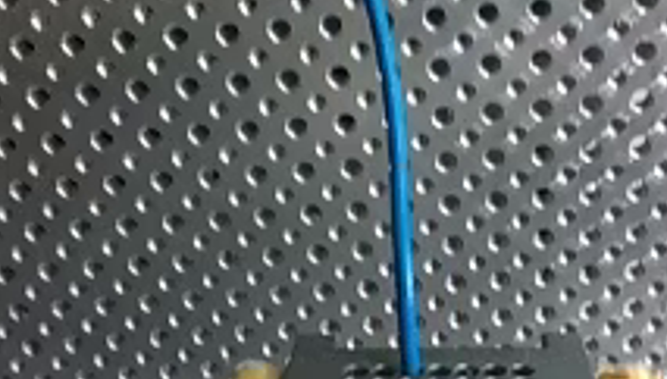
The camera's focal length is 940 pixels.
[request] Camera distance of point x=245, y=48?
A: 37.7 cm
B: 17.9 cm
C: 79.7 cm
[reply] A
[request] How far from the camera would you say point x=558, y=167 is?
A: 38.7 cm
B: 24.8 cm
[reply] A
[request] please estimate depth for point x=64, y=39
A: 38.3 cm
B: 59.0 cm
[reply] A
[request] Please tell me the depth of point x=342, y=123 as seen from the camera.
A: 394.9 cm
B: 84.8 cm
C: 183.0 cm
D: 39.3 cm
[reply] D
